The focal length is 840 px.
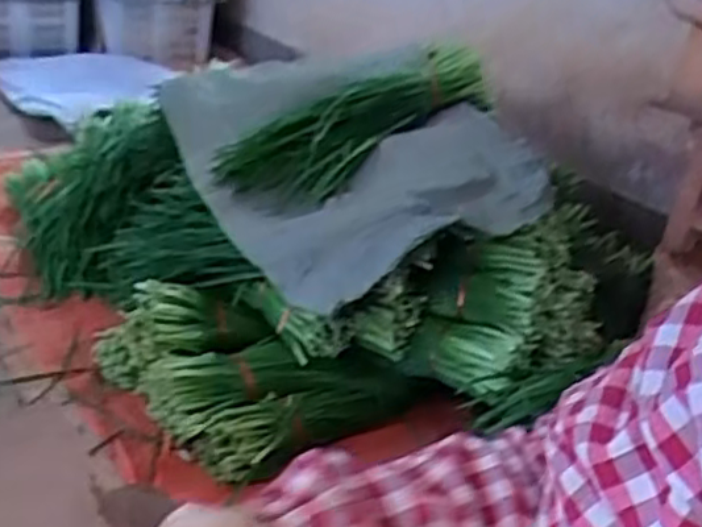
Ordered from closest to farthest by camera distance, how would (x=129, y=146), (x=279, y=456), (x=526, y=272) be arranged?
1. (x=279, y=456)
2. (x=526, y=272)
3. (x=129, y=146)

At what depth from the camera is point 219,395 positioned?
1110 millimetres

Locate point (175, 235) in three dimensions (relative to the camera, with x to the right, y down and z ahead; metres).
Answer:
(-0.260, -0.042, 1.248)

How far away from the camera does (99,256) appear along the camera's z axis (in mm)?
1379

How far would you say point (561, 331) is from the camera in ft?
4.157

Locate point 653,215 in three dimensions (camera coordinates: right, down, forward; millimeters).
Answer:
(611, -97, 1694)

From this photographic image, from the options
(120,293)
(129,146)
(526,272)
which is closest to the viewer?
(526,272)

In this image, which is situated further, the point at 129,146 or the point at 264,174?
the point at 129,146

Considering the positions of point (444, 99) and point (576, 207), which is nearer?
point (444, 99)

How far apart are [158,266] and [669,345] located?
41.19 inches

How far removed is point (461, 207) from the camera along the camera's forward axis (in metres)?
1.217

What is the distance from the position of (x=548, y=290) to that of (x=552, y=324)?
0.189 ft

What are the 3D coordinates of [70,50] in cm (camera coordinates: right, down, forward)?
(-84.2, -63.9, 252.8)

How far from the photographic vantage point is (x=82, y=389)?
122.2 centimetres

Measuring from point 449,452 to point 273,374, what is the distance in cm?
82.2

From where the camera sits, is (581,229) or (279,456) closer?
(279,456)

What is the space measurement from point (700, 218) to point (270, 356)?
743mm

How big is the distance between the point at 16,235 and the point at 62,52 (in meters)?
1.161

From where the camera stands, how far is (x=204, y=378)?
111.5cm

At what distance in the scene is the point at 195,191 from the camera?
4.178 feet

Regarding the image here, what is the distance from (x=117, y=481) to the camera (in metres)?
1.053

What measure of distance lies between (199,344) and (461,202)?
425mm

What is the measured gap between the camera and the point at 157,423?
1.175 meters
